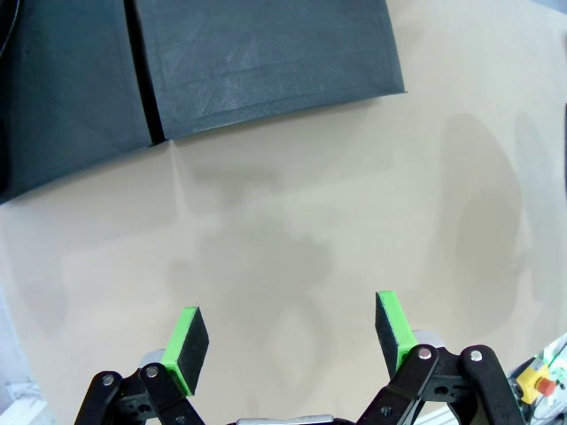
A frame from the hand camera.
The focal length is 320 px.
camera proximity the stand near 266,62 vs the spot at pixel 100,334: The stand near 266,62
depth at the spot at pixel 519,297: 360mm
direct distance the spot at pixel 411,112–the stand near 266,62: 182mm
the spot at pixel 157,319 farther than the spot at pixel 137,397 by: 220mm
